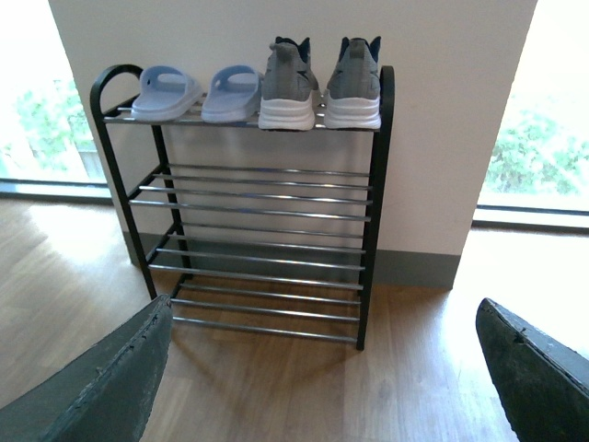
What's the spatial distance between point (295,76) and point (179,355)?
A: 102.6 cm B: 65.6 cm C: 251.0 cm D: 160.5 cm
B: 65.6 cm
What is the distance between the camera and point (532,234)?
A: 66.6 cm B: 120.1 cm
B: 120.1 cm
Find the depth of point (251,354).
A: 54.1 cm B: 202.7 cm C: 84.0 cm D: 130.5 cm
C: 84.0 cm
